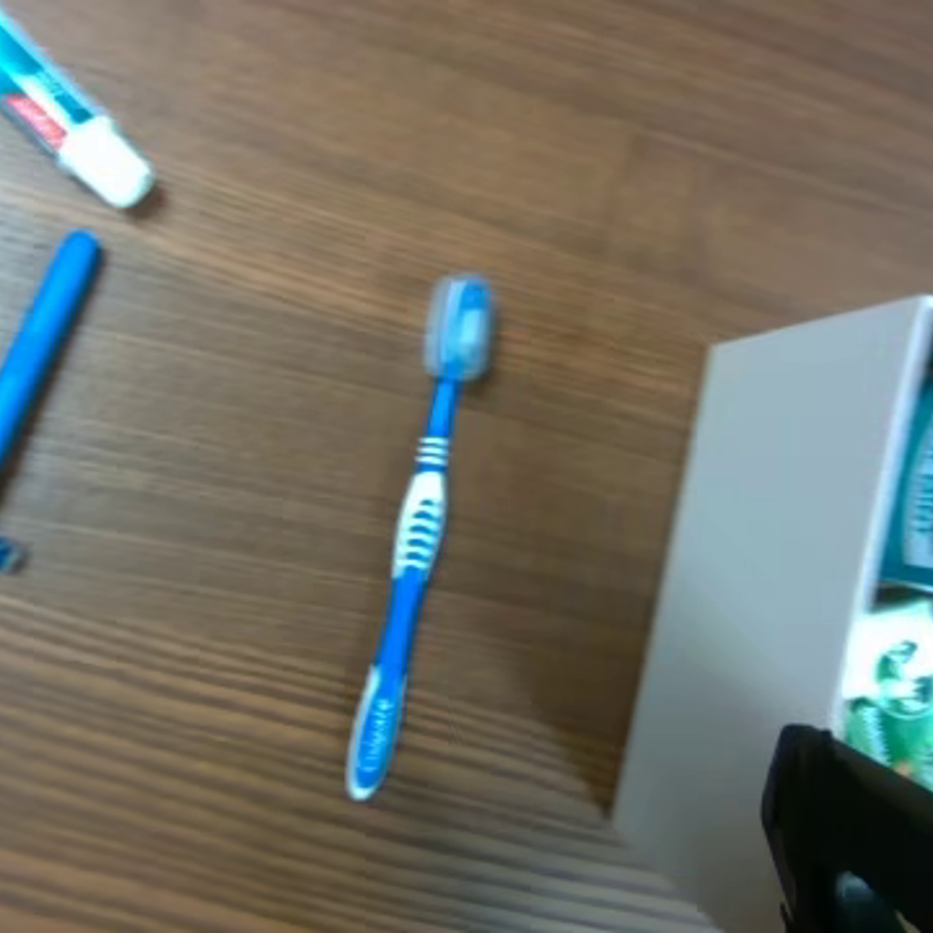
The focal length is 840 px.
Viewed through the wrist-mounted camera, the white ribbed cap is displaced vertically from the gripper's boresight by four centimetres up.
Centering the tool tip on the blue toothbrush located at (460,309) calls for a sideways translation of three centimetres to the right.
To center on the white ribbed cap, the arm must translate left.
